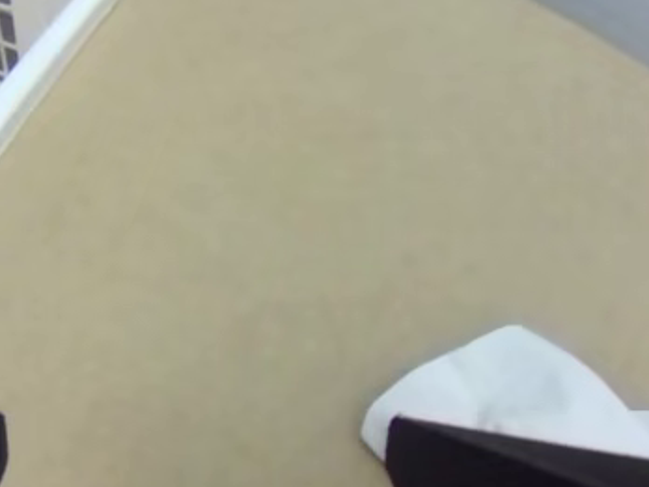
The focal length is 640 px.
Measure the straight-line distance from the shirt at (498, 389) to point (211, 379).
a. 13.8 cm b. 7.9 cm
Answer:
a
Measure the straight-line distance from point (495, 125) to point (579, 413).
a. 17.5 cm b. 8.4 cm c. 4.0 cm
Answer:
a
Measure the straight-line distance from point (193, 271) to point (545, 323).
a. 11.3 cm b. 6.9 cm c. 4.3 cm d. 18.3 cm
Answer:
d
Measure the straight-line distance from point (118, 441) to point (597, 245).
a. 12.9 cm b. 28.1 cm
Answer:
b
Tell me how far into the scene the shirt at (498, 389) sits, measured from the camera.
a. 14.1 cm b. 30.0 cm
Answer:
b
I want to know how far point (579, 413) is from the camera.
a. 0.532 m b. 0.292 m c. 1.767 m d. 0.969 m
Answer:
b
